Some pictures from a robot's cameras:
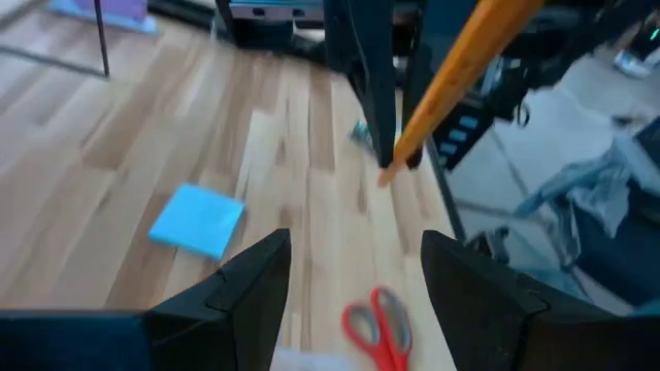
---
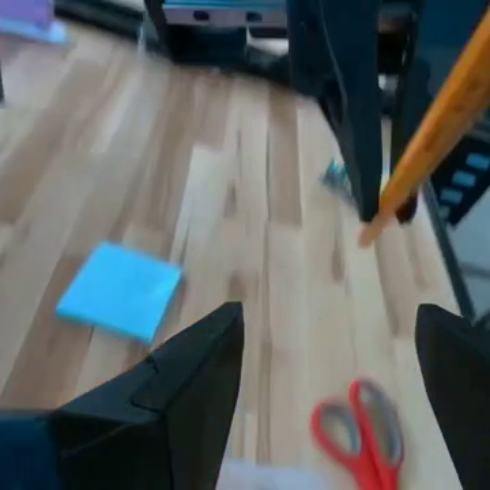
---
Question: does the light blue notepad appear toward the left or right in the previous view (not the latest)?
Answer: left

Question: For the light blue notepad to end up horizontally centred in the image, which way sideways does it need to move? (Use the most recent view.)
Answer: right

